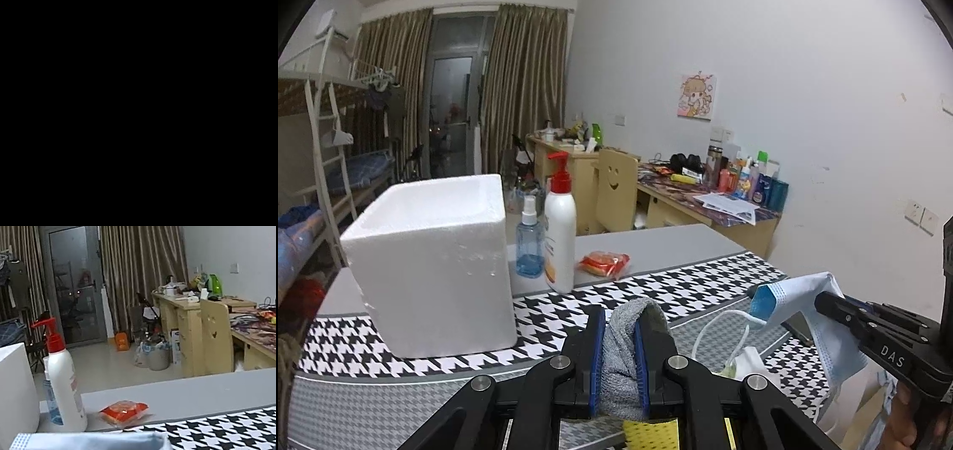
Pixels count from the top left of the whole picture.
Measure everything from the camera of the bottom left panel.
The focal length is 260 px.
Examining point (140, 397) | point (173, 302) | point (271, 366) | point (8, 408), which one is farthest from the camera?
point (173, 302)

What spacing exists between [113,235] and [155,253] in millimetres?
688

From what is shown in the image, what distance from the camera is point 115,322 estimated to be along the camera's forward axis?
3880 mm

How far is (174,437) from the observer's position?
368 mm

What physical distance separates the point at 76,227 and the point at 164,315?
2156mm

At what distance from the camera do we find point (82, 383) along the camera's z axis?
260.7 cm

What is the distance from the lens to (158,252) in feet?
12.267

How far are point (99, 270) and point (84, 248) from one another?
44.3 cm

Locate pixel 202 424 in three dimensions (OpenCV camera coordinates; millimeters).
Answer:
(104, 139, 392)

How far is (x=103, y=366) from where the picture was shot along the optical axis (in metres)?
3.019

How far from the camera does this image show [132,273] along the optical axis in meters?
3.775

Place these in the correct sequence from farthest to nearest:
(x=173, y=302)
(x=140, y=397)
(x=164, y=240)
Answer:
(x=164, y=240)
(x=173, y=302)
(x=140, y=397)

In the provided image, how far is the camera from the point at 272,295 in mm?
1609

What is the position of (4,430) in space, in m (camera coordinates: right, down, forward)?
(-0.200, 0.120, 0.322)

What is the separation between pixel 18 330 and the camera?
3386 mm

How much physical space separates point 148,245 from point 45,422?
3610mm

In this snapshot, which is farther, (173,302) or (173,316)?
(173,316)

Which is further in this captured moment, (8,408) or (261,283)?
(261,283)

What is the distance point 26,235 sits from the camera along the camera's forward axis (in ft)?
11.384

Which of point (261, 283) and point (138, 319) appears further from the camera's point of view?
point (138, 319)

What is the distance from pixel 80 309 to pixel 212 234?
7.553 ft

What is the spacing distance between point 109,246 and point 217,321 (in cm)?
296.1

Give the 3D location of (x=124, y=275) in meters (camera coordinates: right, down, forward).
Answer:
(-0.216, -0.946, 3.766)
